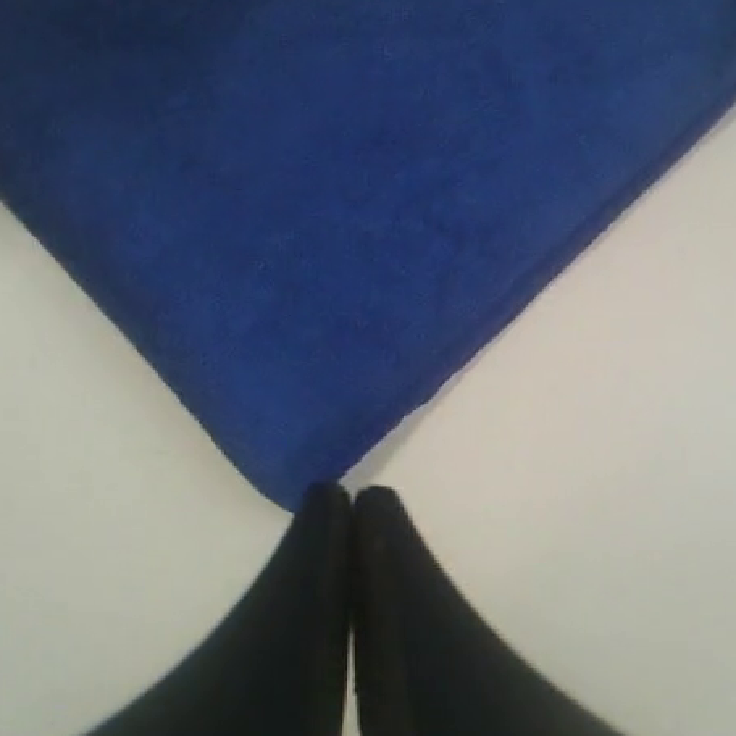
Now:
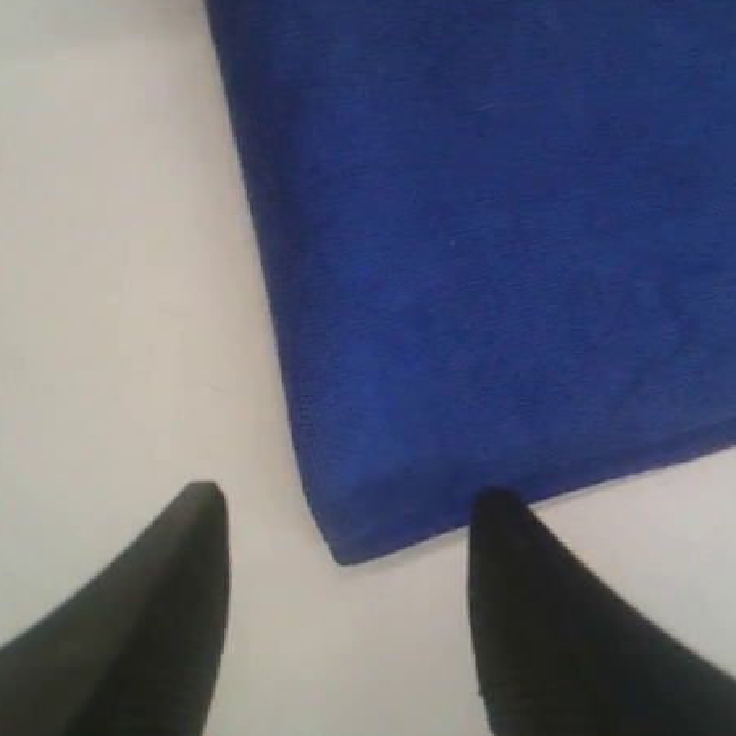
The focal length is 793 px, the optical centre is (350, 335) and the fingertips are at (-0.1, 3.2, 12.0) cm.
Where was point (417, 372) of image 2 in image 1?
[286, 362]
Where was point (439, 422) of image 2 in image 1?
[323, 387]
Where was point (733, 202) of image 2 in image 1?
[437, 133]
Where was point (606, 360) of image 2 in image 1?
[413, 283]
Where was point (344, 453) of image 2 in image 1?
[264, 442]
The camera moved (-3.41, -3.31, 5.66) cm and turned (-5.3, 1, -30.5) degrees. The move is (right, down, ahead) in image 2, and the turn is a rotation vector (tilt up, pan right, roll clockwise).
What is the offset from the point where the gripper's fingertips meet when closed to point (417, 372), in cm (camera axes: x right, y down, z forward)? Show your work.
Match in image 1: (286, 362)
Lens distortion: small
Without the rotation = (286, 362) rotated by (5.3, -1, 30.5) degrees = (287, 252)
Parallax in x = 287 - 417 = -130 px
Pixels from centre = 287 - 350 = -63 px
Depth = (focal length * move right - pixels from centre * move ahead) / parallax = (793 * (-3.41) - (-63) * 5.66) / (-130) = (-2704.13 - (-356.58)) / (-130) = -2347.55 / (-130) = 18.1 cm
Right of the camera = (x - centre x) * depth / focal length = (417 - 350) * 18.1 / 793 = 1.5 cm
Down from the camera = (y - centre y) * depth / focal length = (372 - 335) * 18.1 / 793 = 0.8 cm
From the fingertips = (right, down, depth) - fingertips = (1.5, 0.8, 18.1) - (-0.1, 3.2, 12.0) = (1.6, -2.4, 6.1) cm
Between the fingers? no
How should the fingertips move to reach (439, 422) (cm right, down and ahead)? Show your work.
Match in image 1: (323, 387)
Lens distortion: small
Without the rotation = (323, 387) rotated by (5.3, -1, 30.5) degrees = (306, 292)
Parallax in x = 306 - 439 = -133 px
Pixels from centre = 306 - 350 = -44 px
Depth = (focal length * move right - pixels from centre * move ahead) / parallax = (793 * (-3.41) - (-44) * 5.66) / (-133) = (-2704.13 - (-249.04)) / (-133) = -2455.09 / (-133) = 18.5 cm
Right of the camera = (x - centre x) * depth / focal length = (439 - 350) * 18.5 / 793 = 2.1 cm
Down from the camera = (y - centre y) * depth / focal length = (422 - 335) * 18.5 / 793 = 2.0 cm
From the fingertips = (right, down, depth) - fingertips = (2.1, 2.0, 18.5) - (-0.1, 3.2, 12.0) = (2.2, -1.2, 6.5) cm
Between the fingers? no
